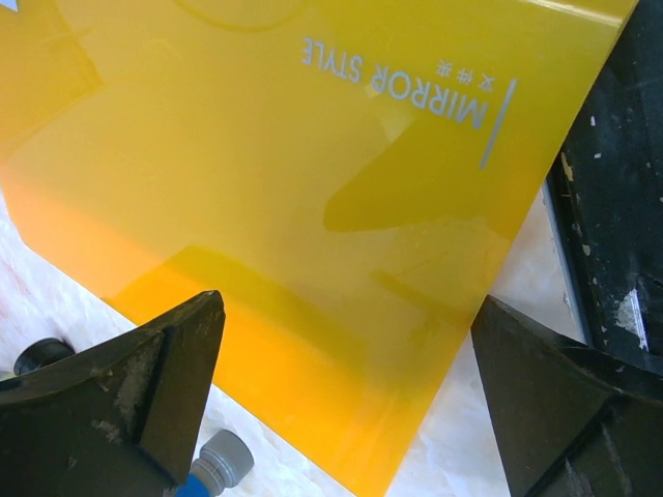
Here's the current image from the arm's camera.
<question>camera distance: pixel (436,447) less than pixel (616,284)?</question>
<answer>No.</answer>
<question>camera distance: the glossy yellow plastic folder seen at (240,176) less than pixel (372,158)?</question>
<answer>No.</answer>
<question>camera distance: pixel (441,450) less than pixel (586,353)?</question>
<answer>No.</answer>
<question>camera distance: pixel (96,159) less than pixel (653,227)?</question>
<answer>No.</answer>
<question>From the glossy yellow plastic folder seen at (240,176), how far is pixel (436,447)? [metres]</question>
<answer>Close to 0.14 m.</answer>
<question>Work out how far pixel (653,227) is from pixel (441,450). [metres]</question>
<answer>Close to 0.12 m.</answer>
